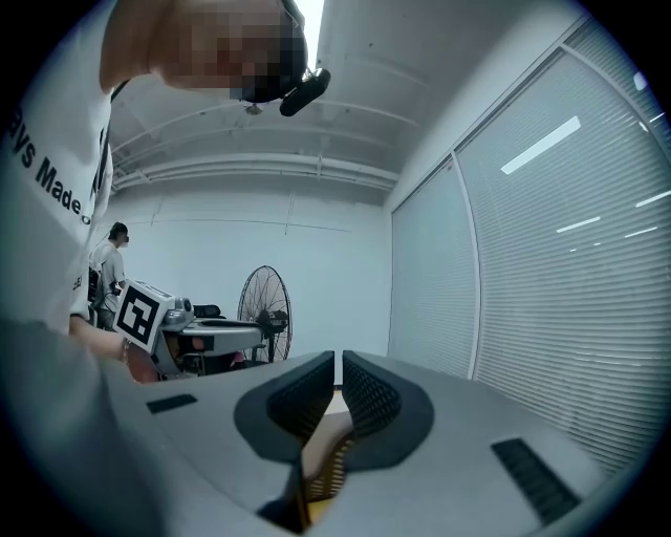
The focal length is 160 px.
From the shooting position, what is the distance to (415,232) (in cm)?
156.2

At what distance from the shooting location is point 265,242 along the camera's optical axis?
2.134 m

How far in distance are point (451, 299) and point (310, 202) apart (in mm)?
2211

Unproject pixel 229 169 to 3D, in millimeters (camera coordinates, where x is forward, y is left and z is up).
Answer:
(1818, 1554, 1428)

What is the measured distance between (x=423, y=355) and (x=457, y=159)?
5.507 feet

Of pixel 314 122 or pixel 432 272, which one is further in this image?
pixel 314 122

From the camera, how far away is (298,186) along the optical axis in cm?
238.2

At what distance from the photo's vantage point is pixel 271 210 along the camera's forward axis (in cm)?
223.9

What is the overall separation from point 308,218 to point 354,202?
31.24 inches

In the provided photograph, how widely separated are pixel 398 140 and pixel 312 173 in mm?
1426

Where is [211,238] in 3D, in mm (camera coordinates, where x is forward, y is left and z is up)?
(2034, 1911, 447)

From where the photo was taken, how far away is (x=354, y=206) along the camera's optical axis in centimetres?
242.9

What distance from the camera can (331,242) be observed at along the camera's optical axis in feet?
7.366

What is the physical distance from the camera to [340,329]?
201.1cm

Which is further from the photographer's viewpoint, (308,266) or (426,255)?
(308,266)

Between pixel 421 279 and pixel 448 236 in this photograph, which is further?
pixel 421 279

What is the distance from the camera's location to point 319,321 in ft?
6.589

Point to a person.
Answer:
(110, 276)
